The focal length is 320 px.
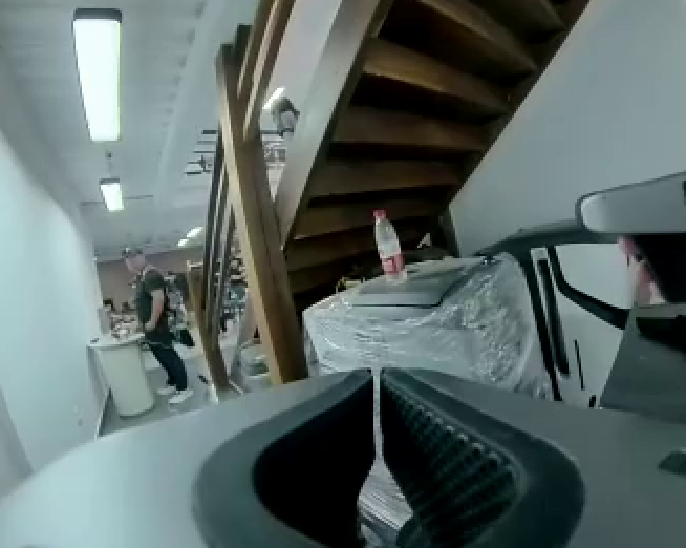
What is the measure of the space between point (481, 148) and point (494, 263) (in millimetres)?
1161

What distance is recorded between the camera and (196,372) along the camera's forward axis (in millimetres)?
3670

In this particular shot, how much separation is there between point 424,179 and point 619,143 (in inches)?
41.91

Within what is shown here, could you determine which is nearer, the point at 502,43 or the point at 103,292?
the point at 502,43

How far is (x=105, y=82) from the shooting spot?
115.4cm

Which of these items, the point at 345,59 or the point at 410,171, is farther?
the point at 410,171

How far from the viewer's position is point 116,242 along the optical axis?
12.870 ft

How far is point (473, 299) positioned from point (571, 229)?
796mm

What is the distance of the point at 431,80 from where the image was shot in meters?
1.051

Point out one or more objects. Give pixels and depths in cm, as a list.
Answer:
- wrapped washing machine (445, 315): 72.4 cm
- person (149, 315): 302.5 cm
- wooden staircase (403, 26): 85.9 cm

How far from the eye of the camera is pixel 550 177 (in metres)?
1.486

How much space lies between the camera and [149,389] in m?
2.987

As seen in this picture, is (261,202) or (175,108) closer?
(261,202)

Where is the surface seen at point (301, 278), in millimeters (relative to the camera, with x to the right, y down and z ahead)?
(-244, 27, 1849)

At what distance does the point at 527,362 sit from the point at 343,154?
1.034m

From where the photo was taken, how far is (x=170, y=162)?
2782mm

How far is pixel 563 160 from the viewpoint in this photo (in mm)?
1402

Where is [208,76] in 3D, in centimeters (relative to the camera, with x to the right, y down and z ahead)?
(-84.5, -116.6, 161.5)
